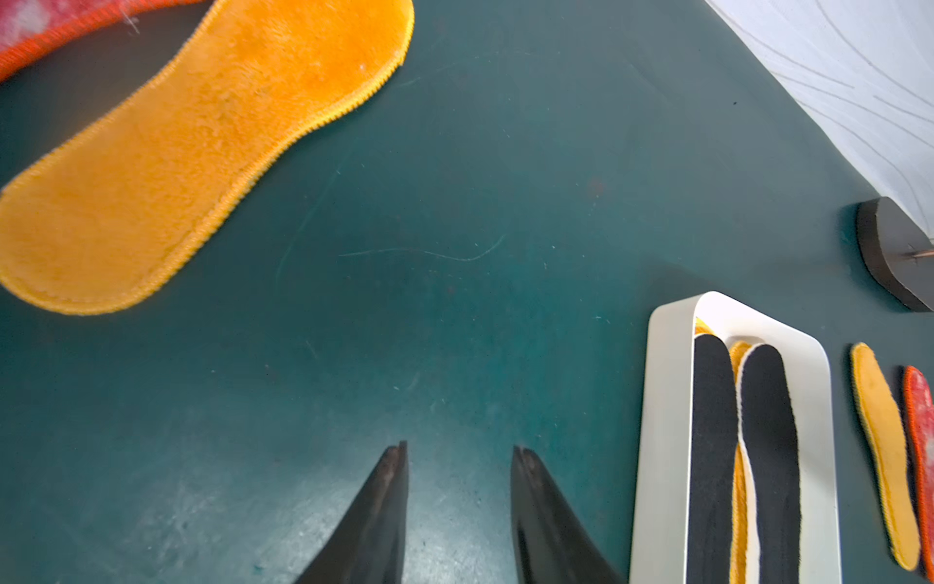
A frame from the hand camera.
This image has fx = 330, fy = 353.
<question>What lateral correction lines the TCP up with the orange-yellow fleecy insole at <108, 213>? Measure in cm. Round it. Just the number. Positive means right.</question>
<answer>-15</answer>
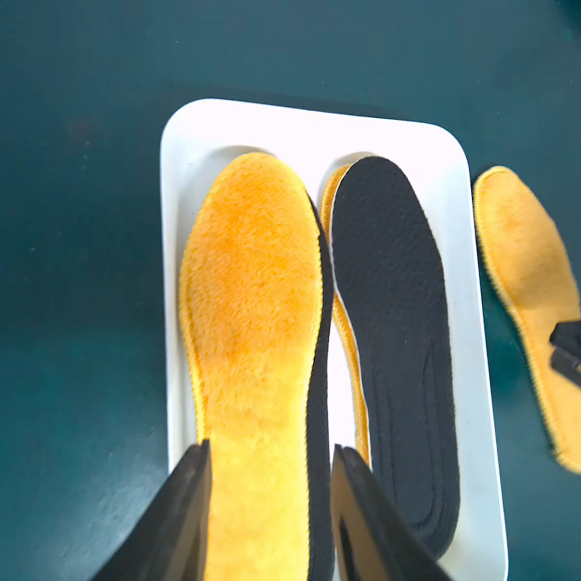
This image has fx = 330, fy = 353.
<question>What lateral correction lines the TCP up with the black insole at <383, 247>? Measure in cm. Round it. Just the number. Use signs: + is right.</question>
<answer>+7</answer>
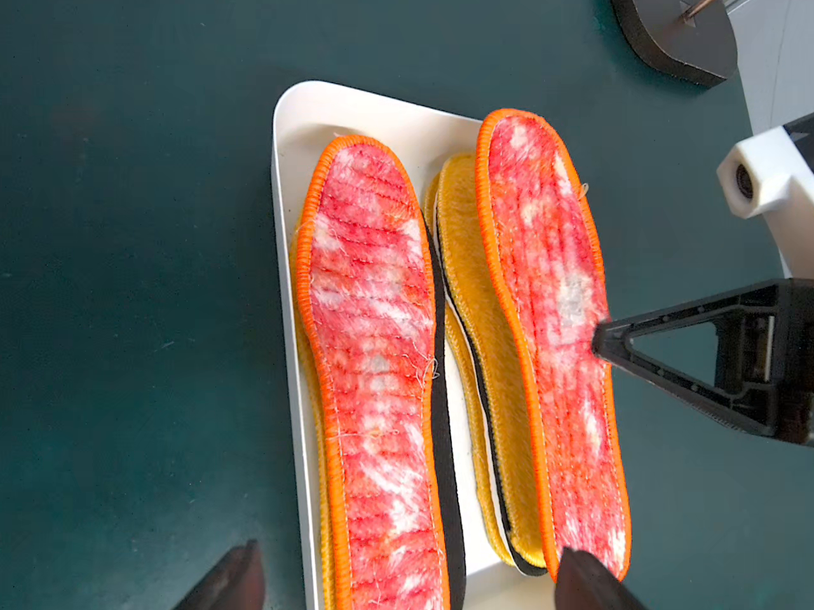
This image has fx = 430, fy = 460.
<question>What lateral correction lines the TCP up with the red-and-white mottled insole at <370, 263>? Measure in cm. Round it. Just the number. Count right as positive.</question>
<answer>-2</answer>
